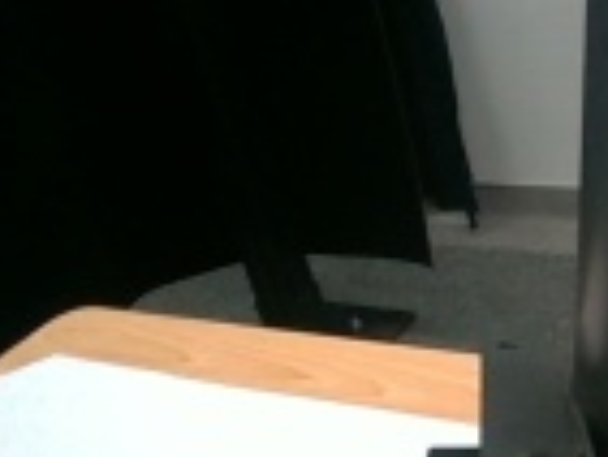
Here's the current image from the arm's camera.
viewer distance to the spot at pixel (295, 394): 51.8cm
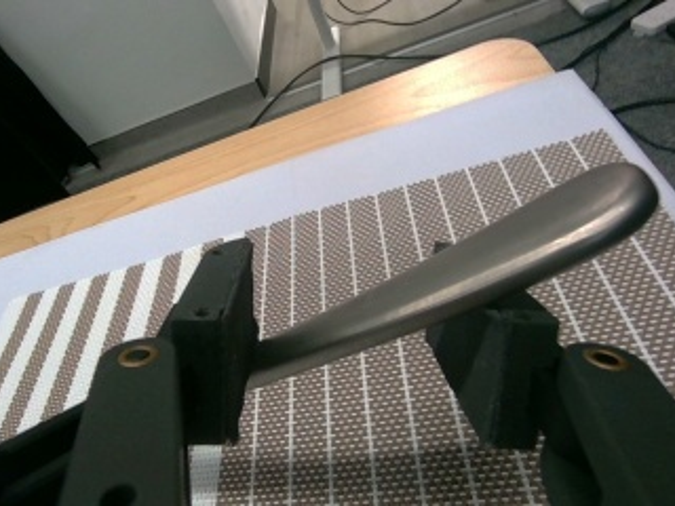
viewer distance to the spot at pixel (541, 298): 15.1cm
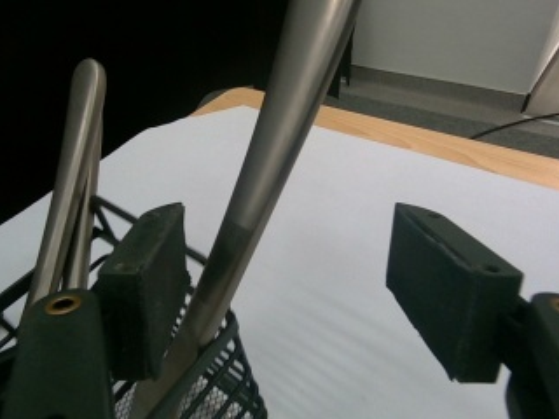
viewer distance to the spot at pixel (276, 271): 29.1cm
